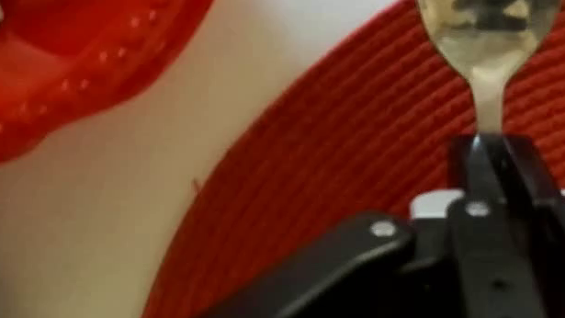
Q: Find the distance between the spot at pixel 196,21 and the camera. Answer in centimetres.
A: 15.0 centimetres
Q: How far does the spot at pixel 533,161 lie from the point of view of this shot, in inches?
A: 5.7 inches
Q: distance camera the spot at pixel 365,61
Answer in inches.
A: 7.5 inches
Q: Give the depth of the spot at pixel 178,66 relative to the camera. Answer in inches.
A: 7.8 inches
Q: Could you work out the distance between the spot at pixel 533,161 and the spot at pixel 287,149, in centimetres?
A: 7.6 centimetres
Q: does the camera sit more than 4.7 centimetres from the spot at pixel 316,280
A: yes
